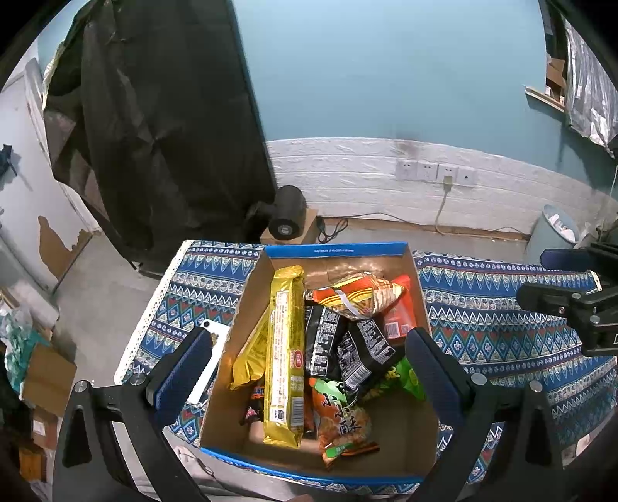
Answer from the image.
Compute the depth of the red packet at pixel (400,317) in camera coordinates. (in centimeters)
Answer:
About 27.7 cm
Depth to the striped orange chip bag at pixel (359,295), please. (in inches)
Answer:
About 9.7 in
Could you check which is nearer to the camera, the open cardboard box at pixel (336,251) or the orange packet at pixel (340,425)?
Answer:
The orange packet
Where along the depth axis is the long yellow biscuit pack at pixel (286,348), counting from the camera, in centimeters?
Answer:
About 24.5 cm
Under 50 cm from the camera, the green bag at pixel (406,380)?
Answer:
Yes
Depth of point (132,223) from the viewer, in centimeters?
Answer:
About 54.1 cm
